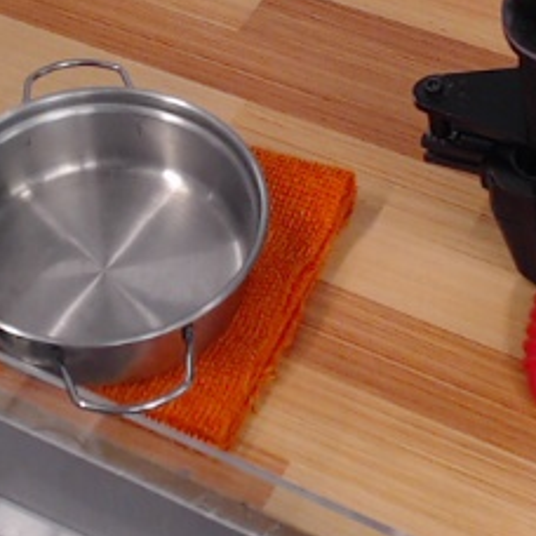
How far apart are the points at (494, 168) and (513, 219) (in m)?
0.02
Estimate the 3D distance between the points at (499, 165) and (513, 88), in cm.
2.2
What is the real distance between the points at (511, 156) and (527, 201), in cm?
1.4
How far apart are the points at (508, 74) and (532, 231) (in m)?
0.05
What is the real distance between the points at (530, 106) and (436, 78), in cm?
4.2
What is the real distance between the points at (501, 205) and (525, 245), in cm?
1.8
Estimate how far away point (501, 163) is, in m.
0.41
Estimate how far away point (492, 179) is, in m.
0.41
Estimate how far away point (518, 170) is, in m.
0.40
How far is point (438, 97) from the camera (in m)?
0.41
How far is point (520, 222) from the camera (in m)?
0.41
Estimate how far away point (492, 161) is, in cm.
40.8
